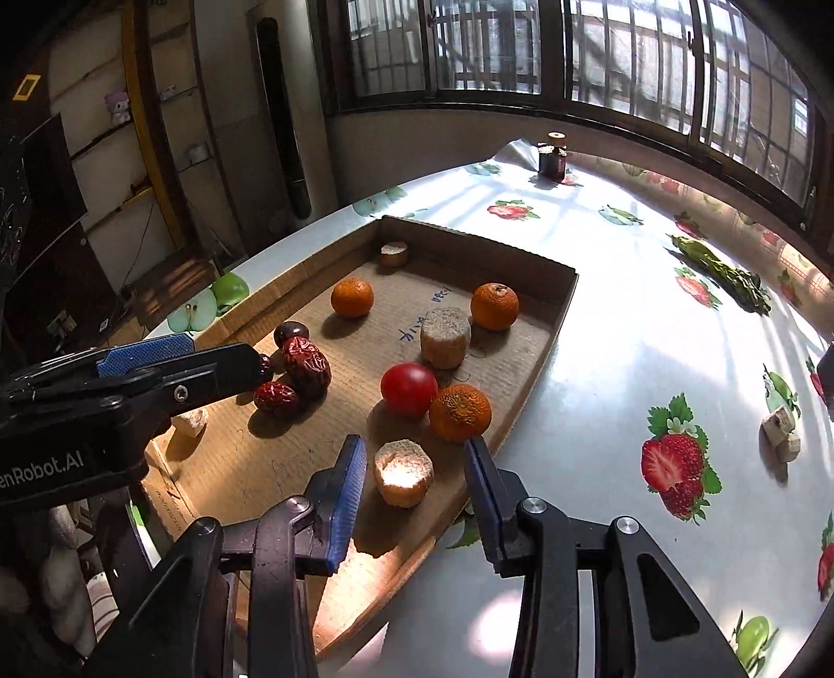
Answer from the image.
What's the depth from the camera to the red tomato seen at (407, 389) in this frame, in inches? 6.7 inches
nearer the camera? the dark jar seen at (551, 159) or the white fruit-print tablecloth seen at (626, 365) The white fruit-print tablecloth
